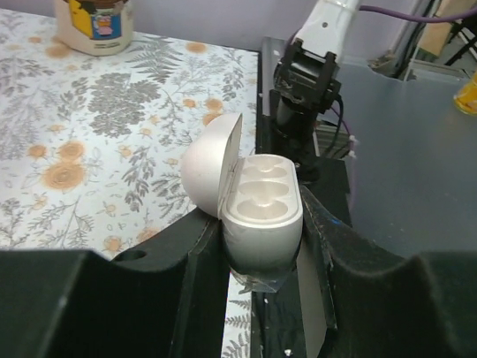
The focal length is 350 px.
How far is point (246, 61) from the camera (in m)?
0.682
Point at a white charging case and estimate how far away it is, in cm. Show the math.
Pixel: (251, 192)
Edge pixels: (208, 126), (292, 264)
Apparent size = √((292 - 208)² + (264 - 126)²) = 162 px
Physical size ≈ 4.8 cm
Depth = focal length × physical size / apparent size = 350 × 4.8 / 162 = 10.4 cm
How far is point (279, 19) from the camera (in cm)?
72.1
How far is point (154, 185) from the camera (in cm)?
43.5
